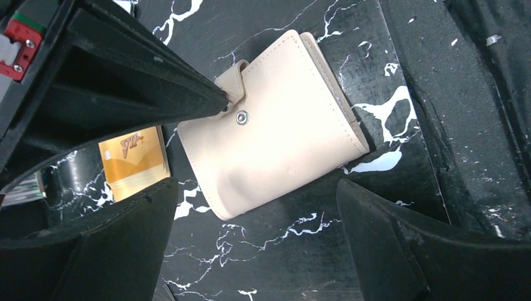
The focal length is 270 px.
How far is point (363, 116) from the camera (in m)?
0.14
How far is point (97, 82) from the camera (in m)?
0.11
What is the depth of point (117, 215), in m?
0.09
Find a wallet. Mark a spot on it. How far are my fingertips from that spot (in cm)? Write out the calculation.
Where the fingertips would meet: at (256, 185), depth ~ 14.9 cm
Wallet: at (282, 136), depth ~ 15.0 cm
Ahead = object depth - fingertip depth = 15.0 - 14.9 = 0.1 cm
Right of the fingertips ~ 1.5 cm
Down from the fingertips ~ -2.7 cm
Distance = sqrt(ahead**2 + right**2 + down**2) = sqrt(0.1**2 + 1.5**2 + (-2.7)**2) = 3.1 cm
